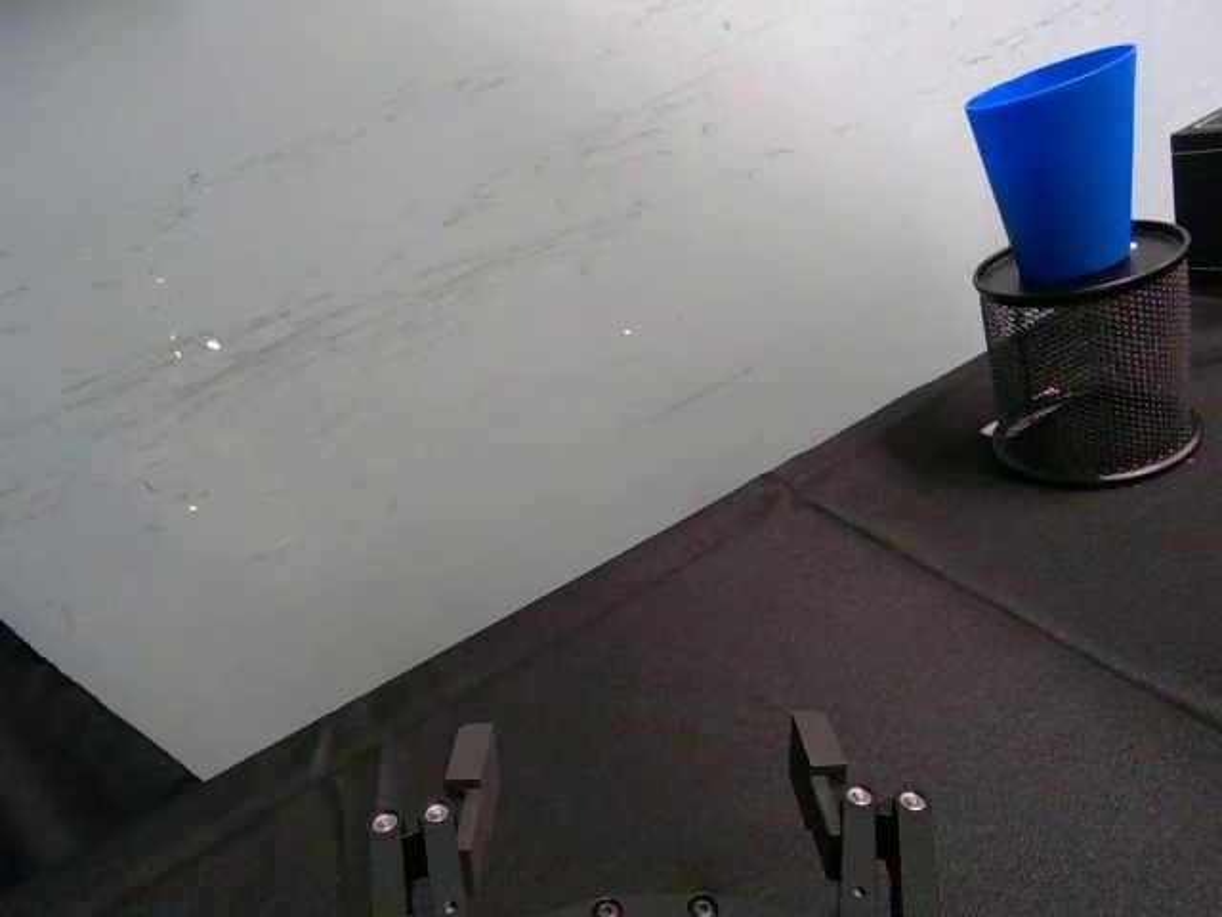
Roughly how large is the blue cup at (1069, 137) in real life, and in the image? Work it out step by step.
True size ~ 9.5 cm
Edges: (1046, 66), (1112, 263)
Size in pixels = sqrt((1112 - 1046)**2 + (263 - 66)**2) = 208 px
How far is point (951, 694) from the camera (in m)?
0.280
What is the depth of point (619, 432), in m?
0.739
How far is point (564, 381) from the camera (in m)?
0.705
